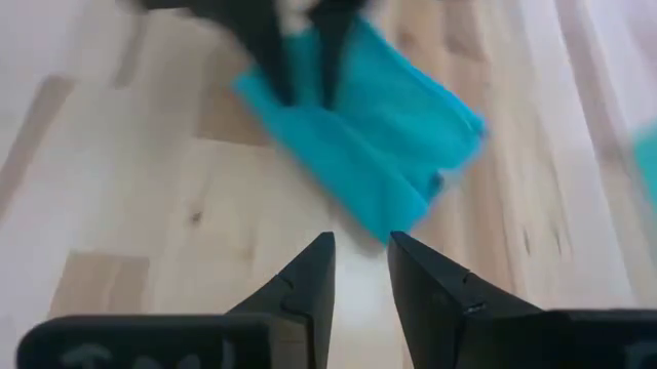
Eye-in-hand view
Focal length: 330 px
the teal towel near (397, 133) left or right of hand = right
